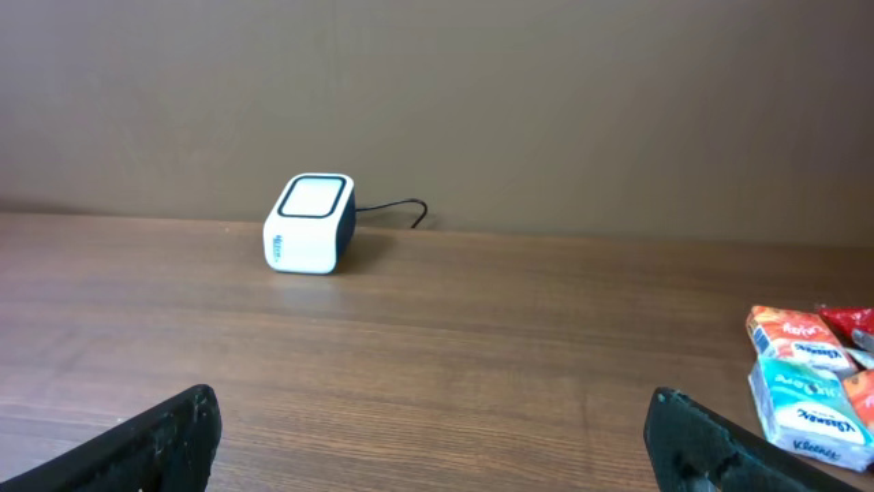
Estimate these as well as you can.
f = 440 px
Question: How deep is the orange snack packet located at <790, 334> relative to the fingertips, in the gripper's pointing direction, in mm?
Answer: 235 millimeters.

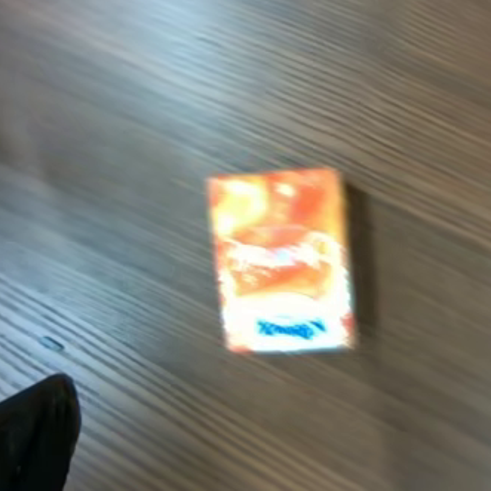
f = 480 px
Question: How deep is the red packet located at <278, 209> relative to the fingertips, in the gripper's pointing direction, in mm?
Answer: 100 millimeters.

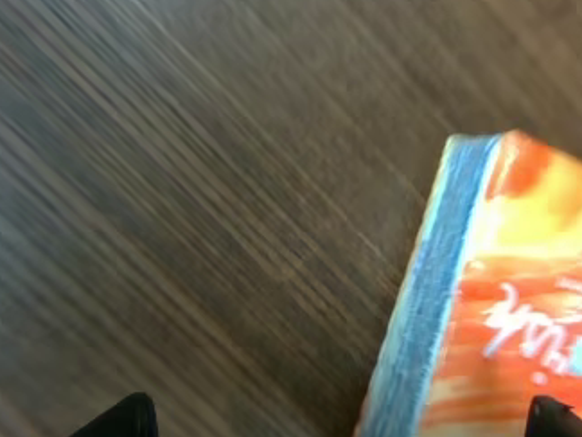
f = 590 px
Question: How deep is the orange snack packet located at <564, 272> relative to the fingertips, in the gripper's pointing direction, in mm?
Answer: 13 millimeters.

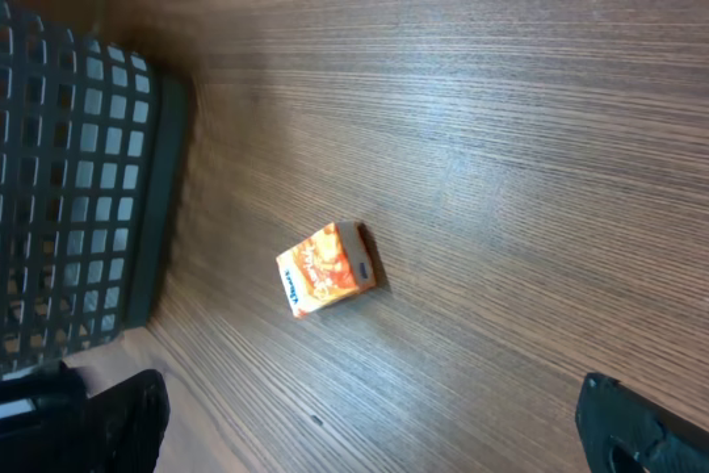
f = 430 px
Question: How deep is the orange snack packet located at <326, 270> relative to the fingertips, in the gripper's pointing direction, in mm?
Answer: 194 millimeters.

